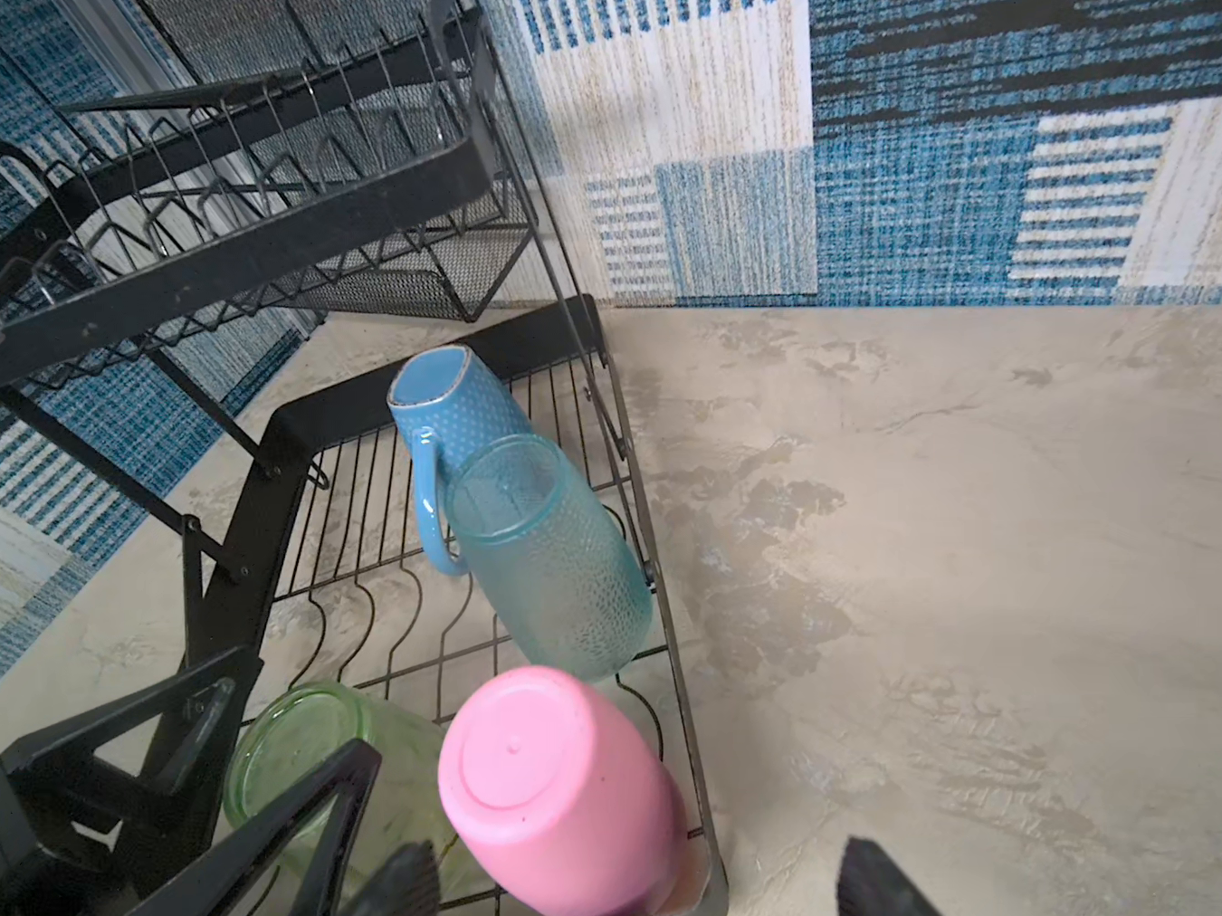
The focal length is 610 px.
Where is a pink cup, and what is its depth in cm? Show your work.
Position in the image: (560, 798)
Edge pixels: (480, 864), (645, 742)
Apparent size = sqrt((645 - 480)**2 + (864 - 742)**2) = 205 px
Real size ~ 7.0 cm
Distance = focal length * real size / apparent size = 610 * 7.0 / 205 = 20.8 cm
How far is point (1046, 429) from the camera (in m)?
0.379
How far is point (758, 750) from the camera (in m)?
0.315
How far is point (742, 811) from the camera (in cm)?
30.0
